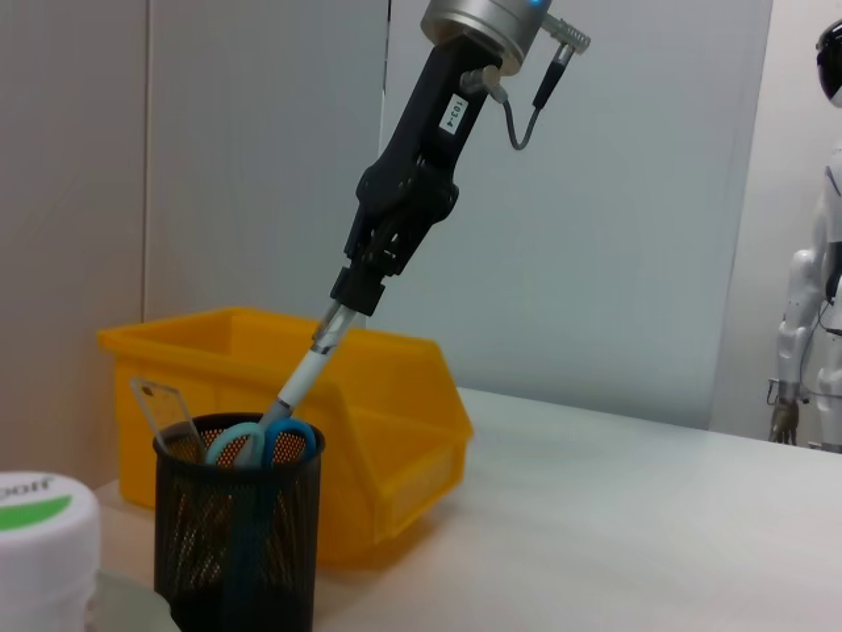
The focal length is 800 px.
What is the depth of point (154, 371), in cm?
51.5
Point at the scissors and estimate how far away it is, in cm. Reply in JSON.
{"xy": [265, 440], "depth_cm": 39.6}
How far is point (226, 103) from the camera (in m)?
0.655
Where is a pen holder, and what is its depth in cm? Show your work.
Location: (234, 529)
Opposite edges: (156, 526), (316, 533)
Apparent span = √((316 - 156)² + (533 - 526)²) = 160 px
True span ≈ 7.8 cm
Depth = focal length × true span / apparent span = 800 × 7.8 / 160 = 39.0 cm
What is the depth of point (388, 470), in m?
0.586
